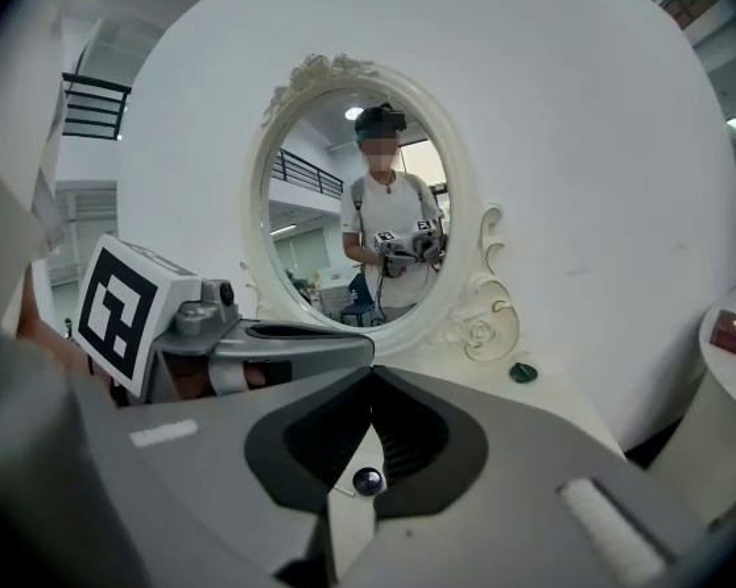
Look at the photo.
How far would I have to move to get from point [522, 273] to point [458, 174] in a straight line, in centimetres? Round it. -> 23 cm
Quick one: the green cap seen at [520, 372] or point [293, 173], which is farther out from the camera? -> point [293, 173]
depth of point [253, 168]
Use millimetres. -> 402 mm
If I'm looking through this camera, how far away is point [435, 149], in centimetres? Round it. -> 31 cm
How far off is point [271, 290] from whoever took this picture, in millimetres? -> 487 mm
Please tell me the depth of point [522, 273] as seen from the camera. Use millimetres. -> 324 mm
